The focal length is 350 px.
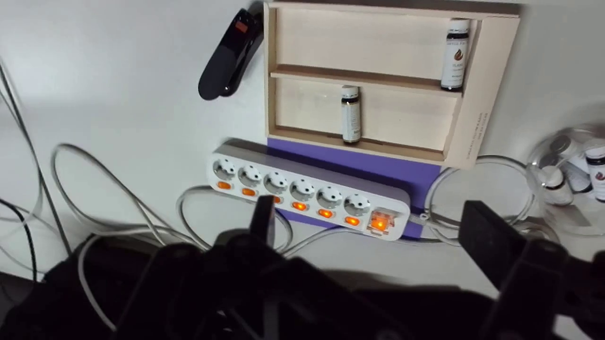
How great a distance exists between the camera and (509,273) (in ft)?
0.31

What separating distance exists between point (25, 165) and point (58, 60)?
273mm

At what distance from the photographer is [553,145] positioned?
429 mm

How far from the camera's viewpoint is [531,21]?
389 millimetres

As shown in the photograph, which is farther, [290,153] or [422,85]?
[290,153]

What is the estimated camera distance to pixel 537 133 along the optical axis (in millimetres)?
444

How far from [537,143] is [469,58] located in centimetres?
15.2

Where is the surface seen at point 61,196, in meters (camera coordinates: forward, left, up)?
(0.719, 0.504, -0.051)

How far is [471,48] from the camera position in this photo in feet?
1.31

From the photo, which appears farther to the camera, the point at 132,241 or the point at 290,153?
the point at 132,241

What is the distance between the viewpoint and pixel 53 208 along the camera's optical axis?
745 mm

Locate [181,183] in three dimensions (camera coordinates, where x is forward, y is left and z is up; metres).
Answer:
(0.626, 0.223, -0.021)

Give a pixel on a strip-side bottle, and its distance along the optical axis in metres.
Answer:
(351, 118), 0.467 metres

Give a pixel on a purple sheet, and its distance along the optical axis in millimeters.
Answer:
(392, 170), 514 millimeters

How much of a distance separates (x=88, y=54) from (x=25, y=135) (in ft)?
0.82

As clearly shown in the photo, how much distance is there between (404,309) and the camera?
0.09 m

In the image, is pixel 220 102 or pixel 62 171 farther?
pixel 62 171

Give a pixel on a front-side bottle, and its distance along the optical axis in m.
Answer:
(455, 56), 0.399 m

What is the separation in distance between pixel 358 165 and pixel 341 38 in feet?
0.60

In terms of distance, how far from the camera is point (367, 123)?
48.5 centimetres
